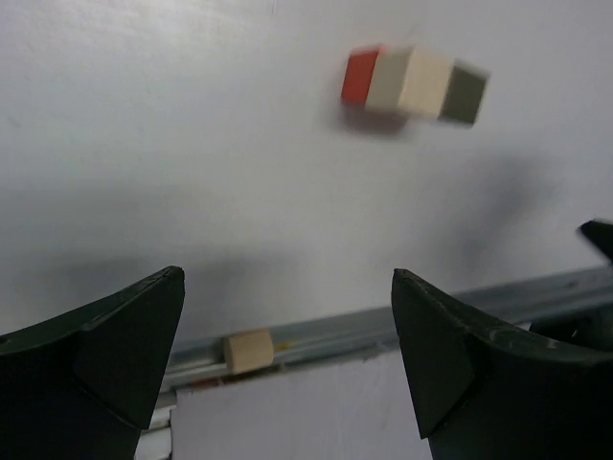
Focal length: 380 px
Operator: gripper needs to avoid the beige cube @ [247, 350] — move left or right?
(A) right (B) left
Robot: A
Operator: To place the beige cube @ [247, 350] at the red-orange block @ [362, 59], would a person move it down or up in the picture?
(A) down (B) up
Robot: B
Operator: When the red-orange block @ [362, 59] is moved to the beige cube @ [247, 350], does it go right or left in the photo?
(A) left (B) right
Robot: A
